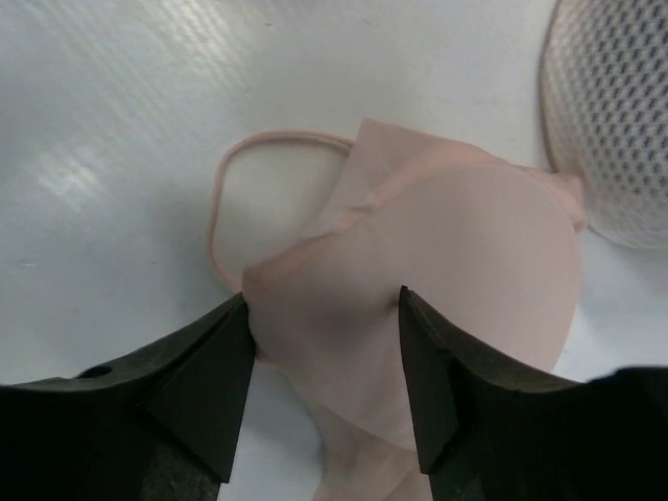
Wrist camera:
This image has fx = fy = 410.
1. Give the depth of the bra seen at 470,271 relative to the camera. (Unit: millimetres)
154 mm.
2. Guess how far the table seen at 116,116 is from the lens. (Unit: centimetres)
13.2 cm.
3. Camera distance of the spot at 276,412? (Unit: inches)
6.9 in.
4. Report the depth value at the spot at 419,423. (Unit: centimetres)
11.2 cm.
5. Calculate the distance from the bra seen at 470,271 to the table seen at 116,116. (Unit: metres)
0.134 m.
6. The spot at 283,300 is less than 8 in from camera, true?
Yes.
